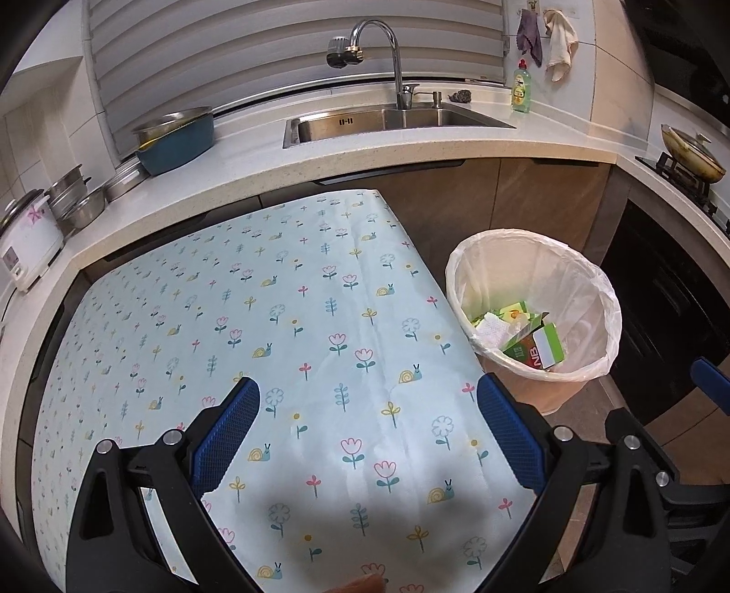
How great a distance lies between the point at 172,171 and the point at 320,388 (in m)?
0.769

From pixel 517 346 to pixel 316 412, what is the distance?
0.212 m

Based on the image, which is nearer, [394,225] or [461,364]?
[461,364]

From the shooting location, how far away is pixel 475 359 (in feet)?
0.750

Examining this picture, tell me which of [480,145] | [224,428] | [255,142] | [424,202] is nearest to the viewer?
[224,428]

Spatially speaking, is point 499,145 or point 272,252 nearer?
point 272,252

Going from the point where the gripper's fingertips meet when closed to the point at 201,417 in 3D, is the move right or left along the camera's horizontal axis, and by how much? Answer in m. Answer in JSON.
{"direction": "left", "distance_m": 0.055}

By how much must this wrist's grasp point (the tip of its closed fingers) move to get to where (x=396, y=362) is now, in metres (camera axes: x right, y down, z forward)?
(0.026, 0.021, 0.097)

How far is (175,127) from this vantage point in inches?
20.67

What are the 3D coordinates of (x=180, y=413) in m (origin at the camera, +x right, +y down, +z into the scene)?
(-0.175, 0.111, 0.206)

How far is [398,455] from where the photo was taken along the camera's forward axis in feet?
0.574

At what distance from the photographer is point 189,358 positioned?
250 millimetres

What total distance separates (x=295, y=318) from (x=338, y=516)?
18.7 centimetres

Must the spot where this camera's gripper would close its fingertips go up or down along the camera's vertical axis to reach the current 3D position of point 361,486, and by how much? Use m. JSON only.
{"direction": "down", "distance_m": 0.096}

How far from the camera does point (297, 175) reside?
0.441 metres

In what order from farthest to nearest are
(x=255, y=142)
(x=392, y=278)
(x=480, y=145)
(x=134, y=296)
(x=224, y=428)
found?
(x=255, y=142), (x=480, y=145), (x=134, y=296), (x=392, y=278), (x=224, y=428)

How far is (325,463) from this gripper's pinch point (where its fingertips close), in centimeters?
10.1

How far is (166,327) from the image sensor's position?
285 millimetres

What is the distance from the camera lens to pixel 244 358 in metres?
0.245

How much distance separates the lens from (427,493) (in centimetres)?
15.2

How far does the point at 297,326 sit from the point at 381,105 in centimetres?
89.0

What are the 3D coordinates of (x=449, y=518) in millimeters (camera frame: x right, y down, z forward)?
(55, 147, 137)

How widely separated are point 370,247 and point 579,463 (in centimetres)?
31.2

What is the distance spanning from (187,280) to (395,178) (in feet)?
1.325

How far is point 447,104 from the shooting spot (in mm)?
803

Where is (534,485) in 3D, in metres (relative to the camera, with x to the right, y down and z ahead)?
(0.048, 0.054, 0.056)

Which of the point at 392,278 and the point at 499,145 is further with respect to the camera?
the point at 499,145
